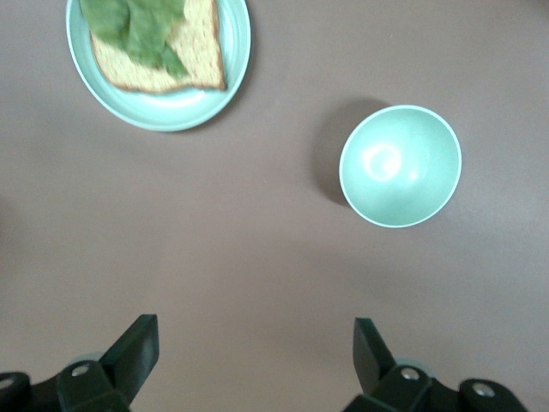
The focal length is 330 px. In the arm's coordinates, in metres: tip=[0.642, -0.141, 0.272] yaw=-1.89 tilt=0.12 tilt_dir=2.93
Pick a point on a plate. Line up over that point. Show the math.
Plate: at (159, 112)
Spot straight below the gripper: (266, 214)
Error right in the image ≈ -0.123 m
Error up in the image ≈ 0.128 m
Image right, in the arm's axes = (cos(yaw), sin(yaw)) = (cos(-1.89), sin(-1.89)) = (-0.314, -0.949)
Image up, in the arm's axes = (-sin(yaw), cos(yaw)) = (0.949, -0.314)
Move = error right · image right + error up · image up = -0.123 · (-0.314, -0.949) + 0.128 · (0.949, -0.314) = (0.160, 0.077) m
New position = tip + move = (0.642, -0.141) + (0.160, 0.077) = (0.802, -0.064) m
Distance to move = √(0.160² + 0.077²) = 0.178 m
Lined up to begin with (within 0.02 m)? 0.178 ≥ 0.02, so no
